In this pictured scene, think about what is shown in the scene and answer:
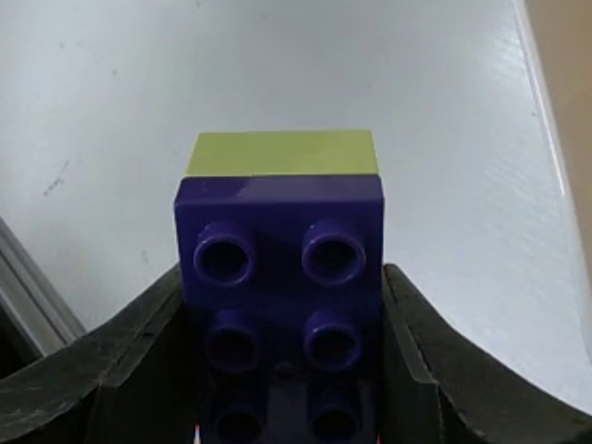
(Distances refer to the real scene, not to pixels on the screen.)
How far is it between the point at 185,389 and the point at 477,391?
55mm

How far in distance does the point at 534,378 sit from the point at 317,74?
0.615 ft

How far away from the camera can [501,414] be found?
7.6cm

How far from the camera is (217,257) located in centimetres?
11.6

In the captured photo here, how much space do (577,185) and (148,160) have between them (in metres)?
0.333

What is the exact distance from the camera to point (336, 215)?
0.111 m

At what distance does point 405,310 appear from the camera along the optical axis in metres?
0.115

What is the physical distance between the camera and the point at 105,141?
0.528 metres

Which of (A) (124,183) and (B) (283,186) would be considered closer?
(B) (283,186)

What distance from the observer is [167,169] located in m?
0.480

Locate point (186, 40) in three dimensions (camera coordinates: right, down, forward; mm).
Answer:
(-69, -115, 468)

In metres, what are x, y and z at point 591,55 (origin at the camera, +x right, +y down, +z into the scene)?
(0.098, -0.055, 0.242)

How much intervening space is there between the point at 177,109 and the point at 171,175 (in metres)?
0.042

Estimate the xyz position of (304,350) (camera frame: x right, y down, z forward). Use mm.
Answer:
(1, 21, 122)

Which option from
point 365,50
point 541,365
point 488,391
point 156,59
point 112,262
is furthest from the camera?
point 112,262

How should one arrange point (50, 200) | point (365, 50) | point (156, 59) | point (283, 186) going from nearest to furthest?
1. point (283, 186)
2. point (365, 50)
3. point (156, 59)
4. point (50, 200)

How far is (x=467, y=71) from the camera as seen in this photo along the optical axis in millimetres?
334

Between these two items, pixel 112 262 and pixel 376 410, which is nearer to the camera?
pixel 376 410

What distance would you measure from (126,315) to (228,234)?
0.066 ft

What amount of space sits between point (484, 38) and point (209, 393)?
0.819ft

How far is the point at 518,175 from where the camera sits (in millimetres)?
318

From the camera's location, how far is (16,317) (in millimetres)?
584
